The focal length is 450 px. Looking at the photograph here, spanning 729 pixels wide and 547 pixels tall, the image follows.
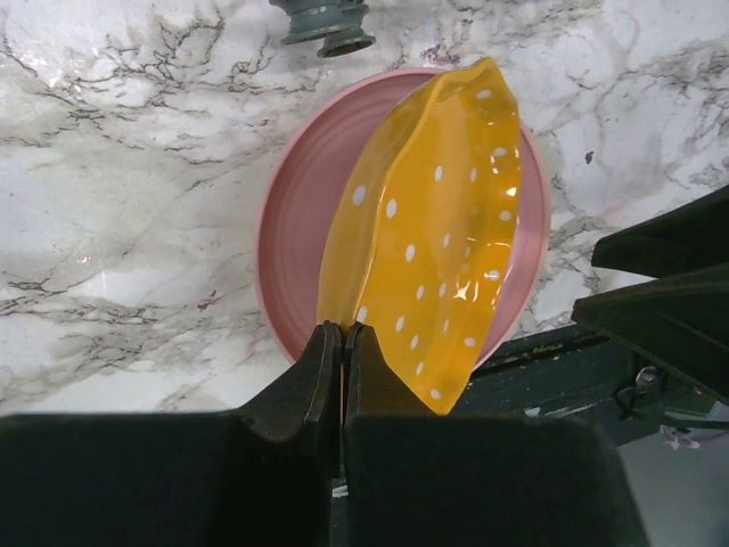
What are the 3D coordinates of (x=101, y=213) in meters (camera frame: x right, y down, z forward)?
(-0.139, -0.034, 0.230)

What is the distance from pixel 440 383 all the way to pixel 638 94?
0.269m

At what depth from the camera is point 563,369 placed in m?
0.398

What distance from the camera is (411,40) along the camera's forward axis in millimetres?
263

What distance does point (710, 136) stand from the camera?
0.380 m

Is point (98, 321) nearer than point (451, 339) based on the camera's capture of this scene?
Yes

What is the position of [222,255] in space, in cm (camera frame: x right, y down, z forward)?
(-8.5, -1.3, 26.0)

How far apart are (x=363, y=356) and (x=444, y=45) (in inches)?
9.19

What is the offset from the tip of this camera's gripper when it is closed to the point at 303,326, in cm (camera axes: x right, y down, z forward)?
(-3.2, 1.0, 11.9)

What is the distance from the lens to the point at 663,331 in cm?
20.2

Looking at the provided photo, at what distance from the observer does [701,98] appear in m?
0.363

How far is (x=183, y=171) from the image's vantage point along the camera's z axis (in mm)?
239

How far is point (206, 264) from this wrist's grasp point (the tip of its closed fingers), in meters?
0.142

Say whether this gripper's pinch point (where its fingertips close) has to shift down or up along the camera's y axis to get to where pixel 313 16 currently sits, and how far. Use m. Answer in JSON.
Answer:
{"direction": "up", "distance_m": 0.111}

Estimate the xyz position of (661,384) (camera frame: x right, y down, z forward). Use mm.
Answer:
(295, 106, 444)

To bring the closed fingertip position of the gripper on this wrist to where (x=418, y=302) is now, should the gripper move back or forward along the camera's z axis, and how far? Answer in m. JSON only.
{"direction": "forward", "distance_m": 0.077}

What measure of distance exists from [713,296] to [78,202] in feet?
0.974

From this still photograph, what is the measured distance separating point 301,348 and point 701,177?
0.381 meters

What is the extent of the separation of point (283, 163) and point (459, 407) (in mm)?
244

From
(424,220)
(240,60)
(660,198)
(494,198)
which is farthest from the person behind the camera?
(660,198)

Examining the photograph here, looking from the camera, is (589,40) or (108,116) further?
(589,40)

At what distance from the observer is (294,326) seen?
0.855 ft

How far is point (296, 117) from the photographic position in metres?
0.253

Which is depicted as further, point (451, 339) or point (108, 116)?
point (451, 339)

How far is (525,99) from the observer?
11.95 inches

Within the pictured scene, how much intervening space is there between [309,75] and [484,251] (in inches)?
5.76

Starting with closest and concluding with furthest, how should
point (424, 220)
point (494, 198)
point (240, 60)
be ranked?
point (424, 220)
point (240, 60)
point (494, 198)
